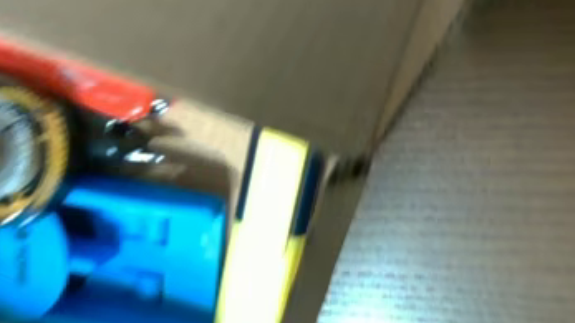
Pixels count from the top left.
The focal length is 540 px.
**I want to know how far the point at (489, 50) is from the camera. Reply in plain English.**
16.0cm or so.

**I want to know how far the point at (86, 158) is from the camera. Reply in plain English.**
17.9cm or so.

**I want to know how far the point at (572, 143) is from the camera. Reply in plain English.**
16.0cm or so.

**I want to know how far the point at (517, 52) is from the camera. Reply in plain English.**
15.8cm or so.

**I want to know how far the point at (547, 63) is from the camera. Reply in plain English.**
15.7cm or so.

